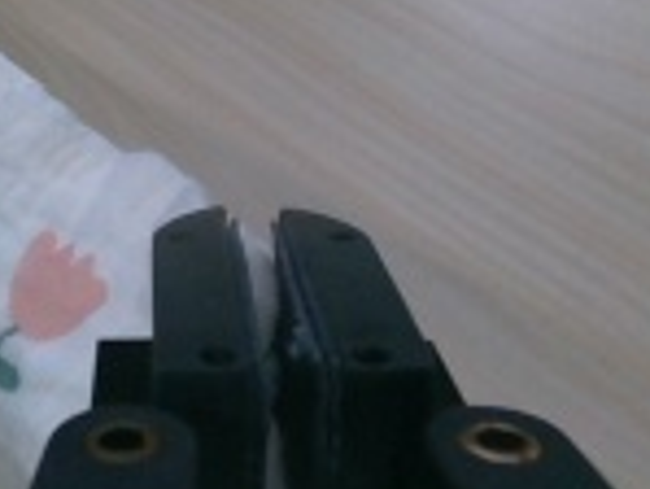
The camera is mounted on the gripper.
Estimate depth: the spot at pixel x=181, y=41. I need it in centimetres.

30.7 cm.

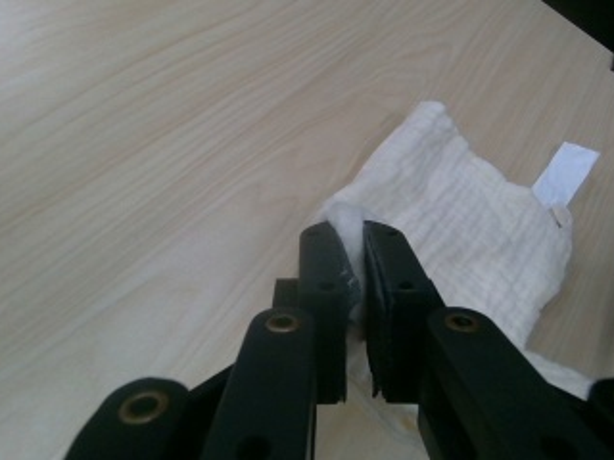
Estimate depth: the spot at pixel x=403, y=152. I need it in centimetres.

26.8 cm.

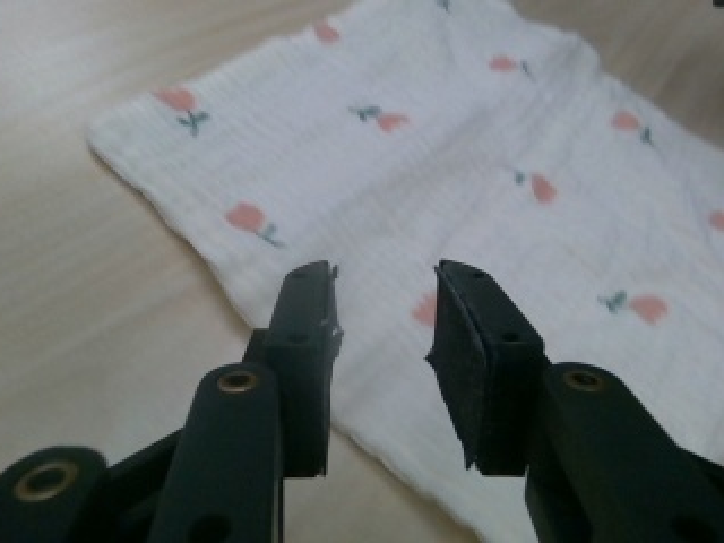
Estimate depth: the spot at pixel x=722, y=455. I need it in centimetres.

19.1 cm.

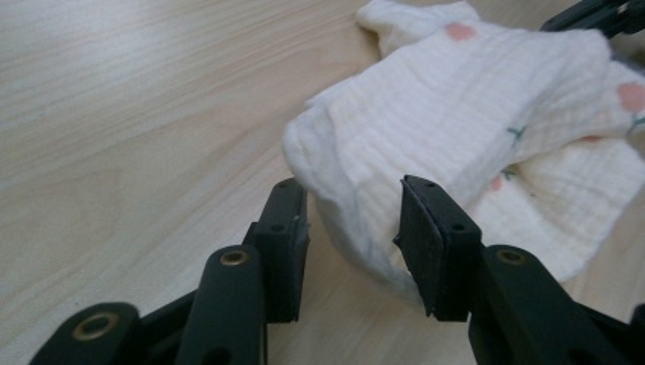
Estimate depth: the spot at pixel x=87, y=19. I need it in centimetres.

16.2 cm.

